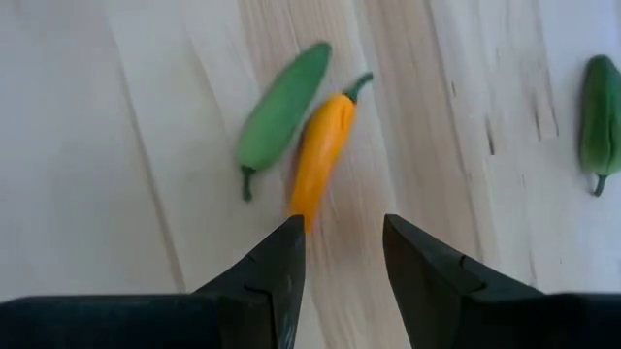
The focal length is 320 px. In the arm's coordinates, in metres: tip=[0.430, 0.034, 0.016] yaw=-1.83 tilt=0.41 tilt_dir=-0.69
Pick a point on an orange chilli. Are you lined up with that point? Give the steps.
Orange chilli: at (320, 159)
Going straight down, the gripper lands at: (333, 224)
Gap right in the image ~ -0.008 m
Gap up in the image ~ 0.024 m
Image right, in the arm's axes = (cos(yaw), sin(yaw)) = (cos(-1.83), sin(-1.83)) = (-0.256, -0.967)
Image up, in the arm's axes = (-sin(yaw), cos(yaw)) = (0.967, -0.256)
Move = gap right * image right + gap up * image up = -0.008 * (-0.256, -0.967) + 0.024 * (0.967, -0.256) = (0.025, 0.002) m
Goal = tip + move = (0.430, 0.034) + (0.025, 0.002) = (0.455, 0.036) m
Length of the move = sqrt(0.025**2 + 0.002**2) = 0.025 m
Lined up (within 0.02 m)? 0.025 >= 0.02, so no
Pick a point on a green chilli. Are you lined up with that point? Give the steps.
Green chilli: at (284, 107)
Going straight down, the gripper lands at: (333, 224)
Gap right in the image ~ -0.020 m
Gap up in the image ~ 0.042 m
Image right, in the arm's axes = (cos(yaw), sin(yaw)) = (cos(-1.83), sin(-1.83)) = (-0.256, -0.967)
Image up, in the arm's axes = (-sin(yaw), cos(yaw)) = (0.967, -0.256)
Move = gap right * image right + gap up * image up = -0.020 * (-0.256, -0.967) + 0.042 * (0.967, -0.256) = (0.046, 0.009) m
Goal = tip + move = (0.430, 0.034) + (0.046, 0.009) = (0.476, 0.043) m
Length of the move = sqrt(0.046**2 + 0.009**2) = 0.047 m
Lined up (within 0.02 m)? 0.047 >= 0.02, so no
